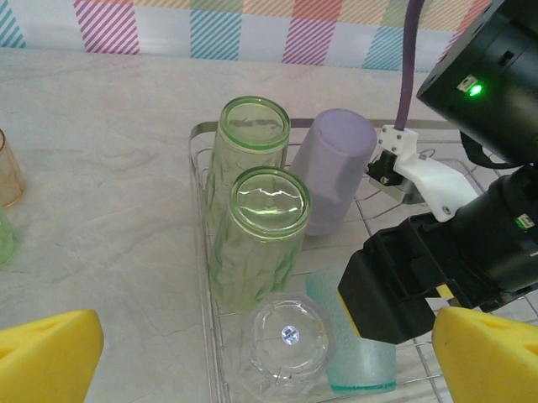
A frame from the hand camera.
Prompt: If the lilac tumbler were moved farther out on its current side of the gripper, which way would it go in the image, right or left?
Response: right

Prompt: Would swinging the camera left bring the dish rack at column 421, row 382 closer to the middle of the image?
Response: no

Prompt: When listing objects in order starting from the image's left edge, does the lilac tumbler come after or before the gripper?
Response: after

